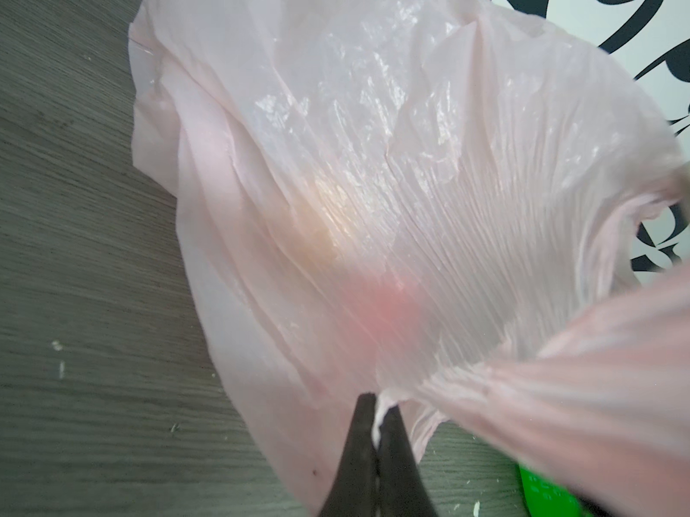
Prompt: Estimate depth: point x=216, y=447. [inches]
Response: 6.6

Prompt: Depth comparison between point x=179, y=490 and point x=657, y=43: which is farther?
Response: point x=657, y=43

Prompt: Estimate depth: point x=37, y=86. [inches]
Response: 7.4

